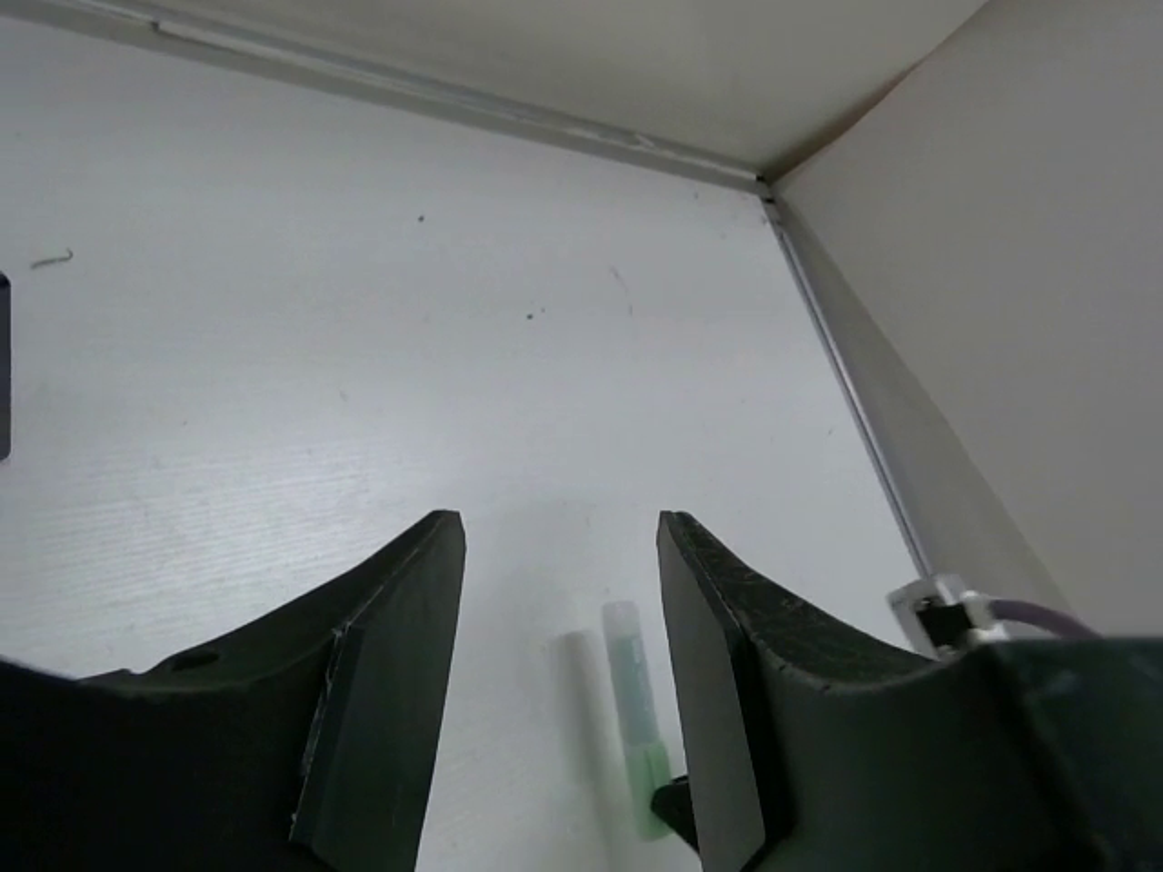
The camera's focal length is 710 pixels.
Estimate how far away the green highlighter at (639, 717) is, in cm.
38.5
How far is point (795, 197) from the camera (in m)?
0.81
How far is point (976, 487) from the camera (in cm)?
70.2
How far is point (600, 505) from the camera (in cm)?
45.6
